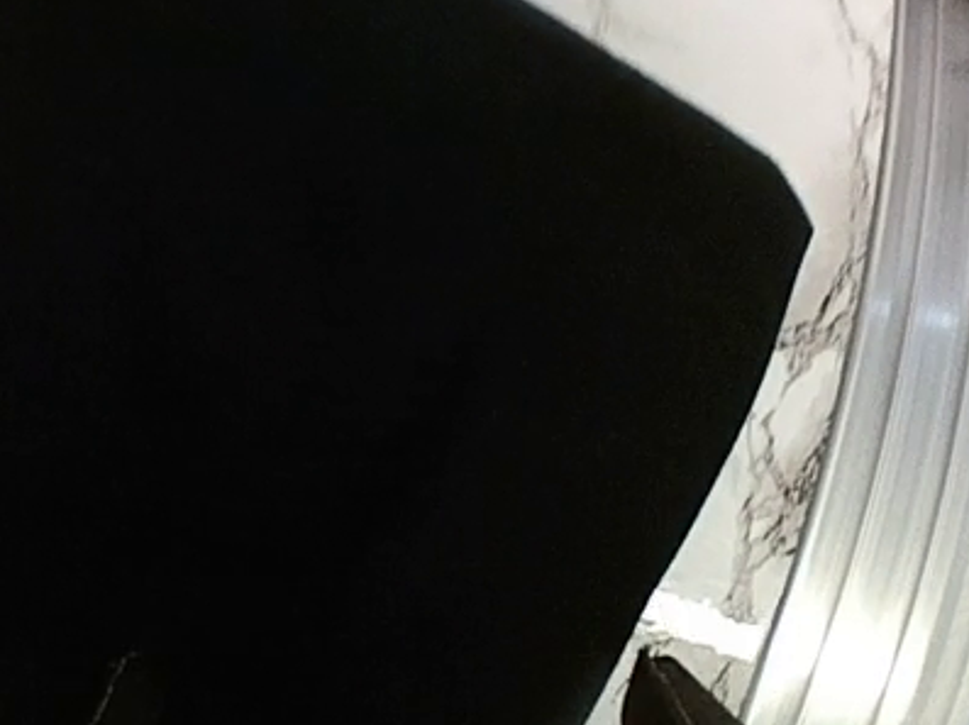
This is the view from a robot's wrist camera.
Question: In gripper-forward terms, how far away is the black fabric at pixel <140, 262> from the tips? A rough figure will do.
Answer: Close to 8 cm.

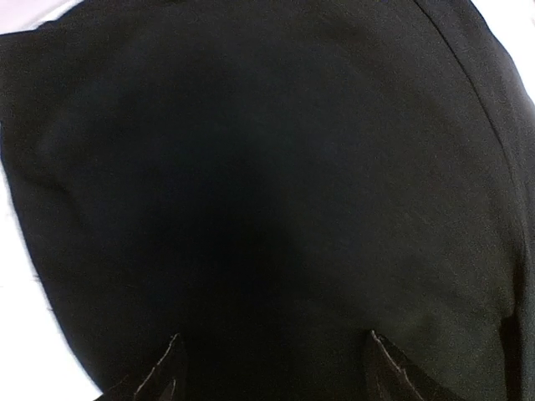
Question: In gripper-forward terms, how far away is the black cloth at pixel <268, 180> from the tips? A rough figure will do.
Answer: Close to 4 cm.

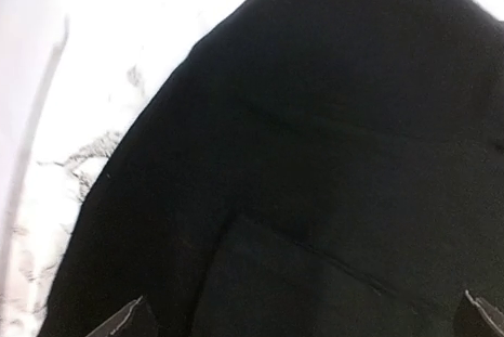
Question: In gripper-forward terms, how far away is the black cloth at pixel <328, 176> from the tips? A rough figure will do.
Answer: Close to 13 cm.

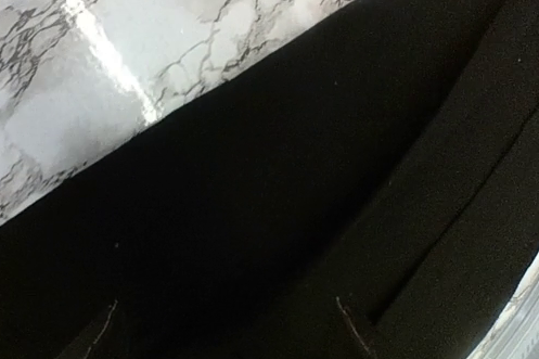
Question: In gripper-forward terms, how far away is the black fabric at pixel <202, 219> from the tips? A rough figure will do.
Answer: Close to 6 cm.

